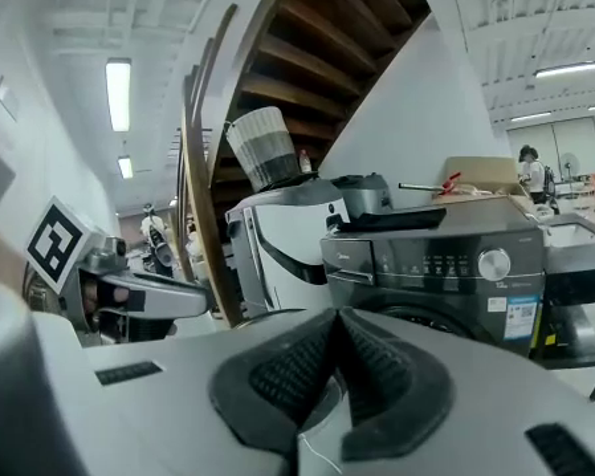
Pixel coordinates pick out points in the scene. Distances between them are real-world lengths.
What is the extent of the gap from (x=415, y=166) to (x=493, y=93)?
3.564m

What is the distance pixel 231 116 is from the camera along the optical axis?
1.244 meters

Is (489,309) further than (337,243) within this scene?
No

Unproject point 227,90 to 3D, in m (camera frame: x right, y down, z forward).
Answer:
(-0.520, -0.959, 1.147)

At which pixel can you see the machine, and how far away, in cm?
[449,267], 35.4 cm

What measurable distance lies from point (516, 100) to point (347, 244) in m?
5.762

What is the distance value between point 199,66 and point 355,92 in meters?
1.421

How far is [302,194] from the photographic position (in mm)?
977

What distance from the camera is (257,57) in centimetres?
99.9

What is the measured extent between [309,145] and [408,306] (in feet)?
6.572

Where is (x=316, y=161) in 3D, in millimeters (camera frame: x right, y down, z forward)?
(195, -895, 2223)

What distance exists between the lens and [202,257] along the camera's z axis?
6.684ft

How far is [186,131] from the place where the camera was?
61.39 inches

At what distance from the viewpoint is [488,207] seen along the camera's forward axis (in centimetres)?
45.5

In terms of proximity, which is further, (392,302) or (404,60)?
(404,60)

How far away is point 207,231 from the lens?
5.682 ft

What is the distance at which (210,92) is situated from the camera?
1775 mm

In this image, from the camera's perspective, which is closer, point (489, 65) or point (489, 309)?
point (489, 309)
